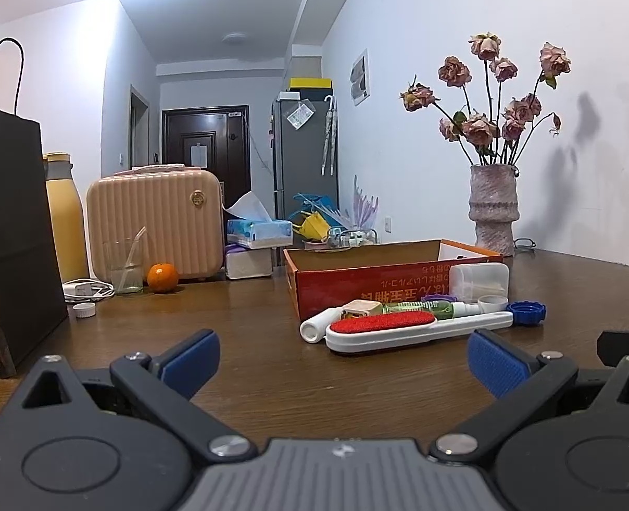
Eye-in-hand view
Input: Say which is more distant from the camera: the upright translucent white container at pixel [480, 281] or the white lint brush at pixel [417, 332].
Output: The more distant is the upright translucent white container.
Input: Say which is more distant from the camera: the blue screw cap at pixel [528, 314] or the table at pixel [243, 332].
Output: The more distant is the table.
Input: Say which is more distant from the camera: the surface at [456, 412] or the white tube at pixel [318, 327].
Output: The more distant is the white tube at pixel [318, 327].
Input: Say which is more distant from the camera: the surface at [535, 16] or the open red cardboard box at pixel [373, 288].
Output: The more distant is the surface at [535, 16].
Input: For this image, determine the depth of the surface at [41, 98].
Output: 240.8 cm or so.
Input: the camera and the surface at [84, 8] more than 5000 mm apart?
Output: no
